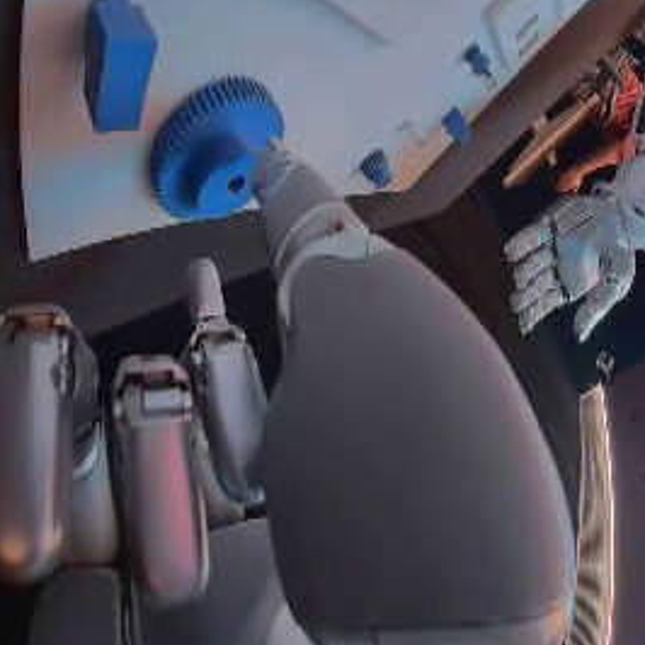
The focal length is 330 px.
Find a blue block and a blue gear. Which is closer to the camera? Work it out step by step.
Blue block: pixel (117, 35), depth ≈ 5.4 cm
Blue gear: pixel (202, 161), depth ≈ 11.7 cm
Compare the depths: 5.4 < 11.7
Closer to the camera: blue block
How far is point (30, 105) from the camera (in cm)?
6.8
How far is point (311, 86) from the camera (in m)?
0.140
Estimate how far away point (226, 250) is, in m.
0.244
